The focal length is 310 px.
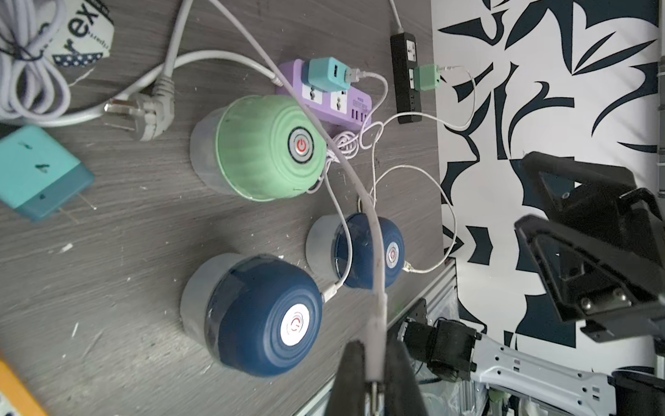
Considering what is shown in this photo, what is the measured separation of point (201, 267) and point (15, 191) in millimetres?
135

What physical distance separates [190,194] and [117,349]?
12.7 cm

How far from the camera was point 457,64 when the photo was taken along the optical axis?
2.433 feet

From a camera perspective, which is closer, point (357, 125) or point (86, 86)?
point (86, 86)

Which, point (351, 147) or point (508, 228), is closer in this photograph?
point (351, 147)

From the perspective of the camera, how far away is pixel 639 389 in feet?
1.256

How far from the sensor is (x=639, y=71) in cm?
51.7

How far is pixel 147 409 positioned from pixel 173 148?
0.691 feet

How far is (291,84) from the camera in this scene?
1.169 feet

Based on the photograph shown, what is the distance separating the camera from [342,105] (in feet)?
1.385

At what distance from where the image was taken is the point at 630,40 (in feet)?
1.691

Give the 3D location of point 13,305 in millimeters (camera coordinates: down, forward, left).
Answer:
(58, 233, 205)

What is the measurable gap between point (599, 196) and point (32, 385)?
0.420m

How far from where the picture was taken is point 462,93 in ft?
2.448

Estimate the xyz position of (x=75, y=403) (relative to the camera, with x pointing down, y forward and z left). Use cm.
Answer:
(13.2, 25.9, 18.4)

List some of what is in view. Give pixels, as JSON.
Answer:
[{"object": "white cable", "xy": [377, 312]}]

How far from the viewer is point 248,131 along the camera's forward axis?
0.244 m

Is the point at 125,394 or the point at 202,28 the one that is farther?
the point at 202,28
